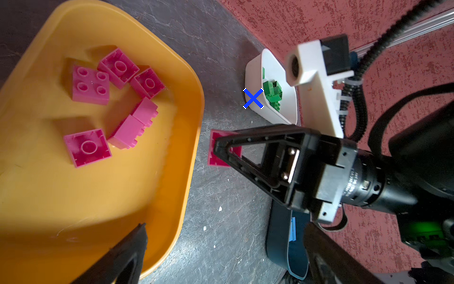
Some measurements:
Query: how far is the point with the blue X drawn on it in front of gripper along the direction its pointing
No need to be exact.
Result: The point with the blue X drawn on it is 363 millimetres ahead.
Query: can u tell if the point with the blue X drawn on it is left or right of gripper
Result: For the point with the blue X drawn on it, it's right.
